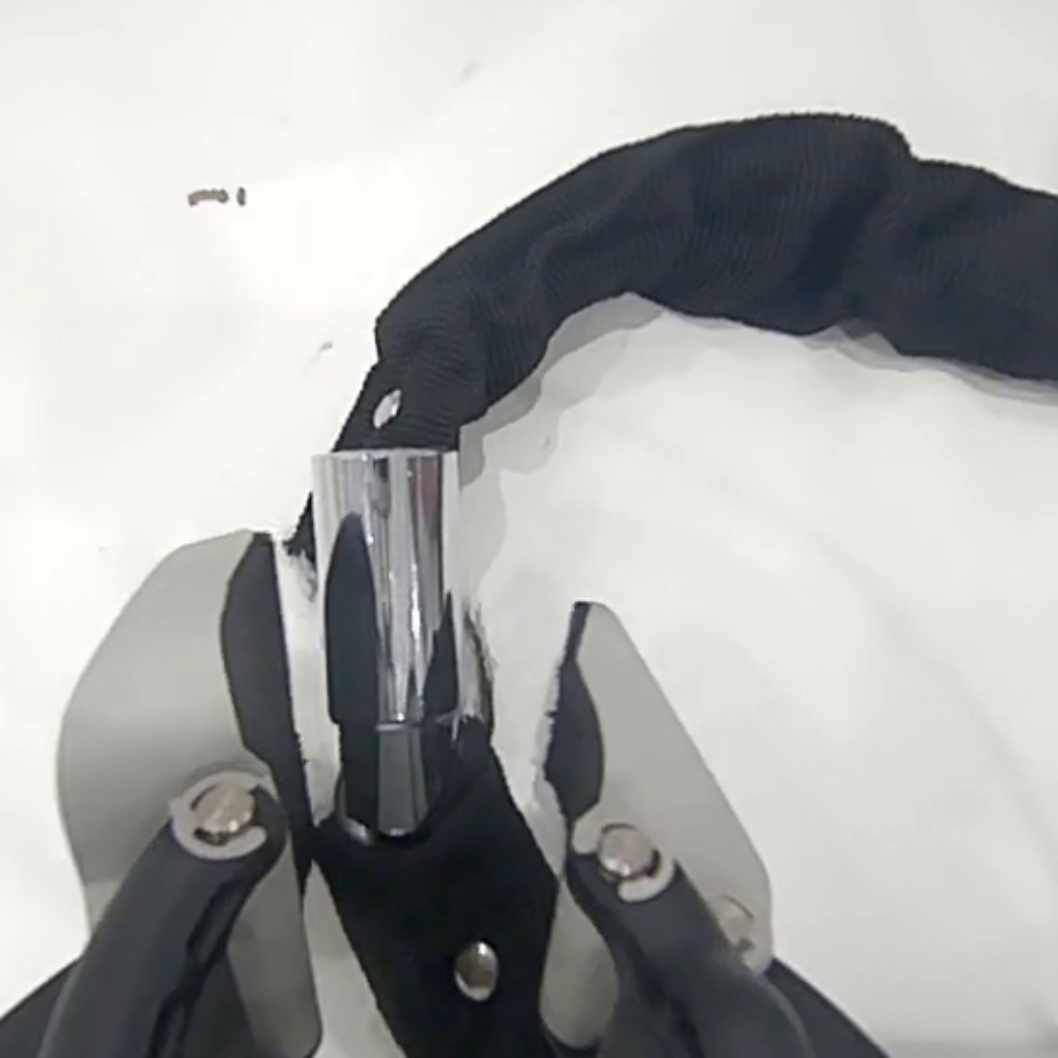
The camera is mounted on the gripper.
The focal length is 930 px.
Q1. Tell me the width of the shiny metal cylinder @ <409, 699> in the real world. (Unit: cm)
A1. 1.9 cm

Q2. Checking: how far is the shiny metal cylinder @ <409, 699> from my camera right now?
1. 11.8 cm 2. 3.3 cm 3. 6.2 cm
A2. 1. 11.8 cm

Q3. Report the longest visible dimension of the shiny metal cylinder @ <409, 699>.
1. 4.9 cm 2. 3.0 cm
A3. 1. 4.9 cm

